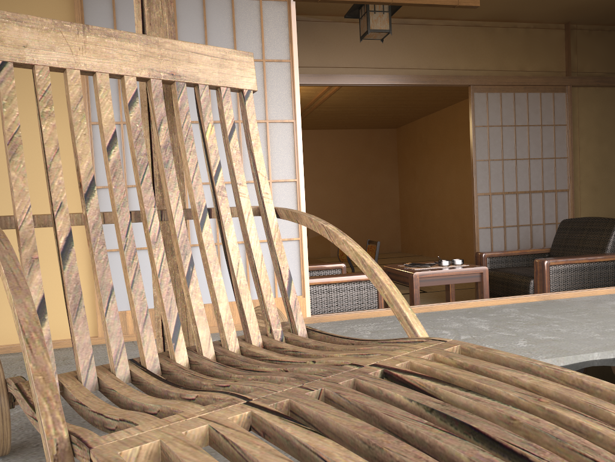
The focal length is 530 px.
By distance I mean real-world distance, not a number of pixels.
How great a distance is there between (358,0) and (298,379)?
7.42 feet

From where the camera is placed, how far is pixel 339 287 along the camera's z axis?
3.18 metres

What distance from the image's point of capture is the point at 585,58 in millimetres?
4898

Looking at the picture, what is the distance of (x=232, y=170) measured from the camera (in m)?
1.26

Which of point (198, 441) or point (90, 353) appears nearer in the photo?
point (198, 441)

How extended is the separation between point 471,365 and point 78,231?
2059mm

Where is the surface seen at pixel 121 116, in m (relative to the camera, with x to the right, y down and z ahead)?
(-0.84, -0.56, 2.40)

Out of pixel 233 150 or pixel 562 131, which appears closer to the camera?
pixel 233 150

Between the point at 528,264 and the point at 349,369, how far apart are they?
12.9 feet

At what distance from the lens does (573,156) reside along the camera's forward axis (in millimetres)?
4914

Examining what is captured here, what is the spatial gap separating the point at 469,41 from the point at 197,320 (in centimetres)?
434

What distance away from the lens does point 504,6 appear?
14.2ft

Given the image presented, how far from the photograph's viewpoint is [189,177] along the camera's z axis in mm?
1188

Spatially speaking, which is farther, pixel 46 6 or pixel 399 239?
pixel 399 239

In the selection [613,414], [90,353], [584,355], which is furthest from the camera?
[584,355]

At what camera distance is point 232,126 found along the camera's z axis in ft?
4.20

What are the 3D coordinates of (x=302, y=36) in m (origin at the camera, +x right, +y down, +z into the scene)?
(-0.04, -1.65, 4.30)

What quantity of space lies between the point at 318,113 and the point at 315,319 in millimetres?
6481

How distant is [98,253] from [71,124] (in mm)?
272

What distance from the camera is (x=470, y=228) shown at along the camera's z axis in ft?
26.9

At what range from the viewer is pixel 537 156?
5.26 m

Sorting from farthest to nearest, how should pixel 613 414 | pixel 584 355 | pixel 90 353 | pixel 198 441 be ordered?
pixel 584 355, pixel 90 353, pixel 613 414, pixel 198 441

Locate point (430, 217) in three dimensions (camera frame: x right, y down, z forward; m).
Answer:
(2.20, -0.43, 9.48)
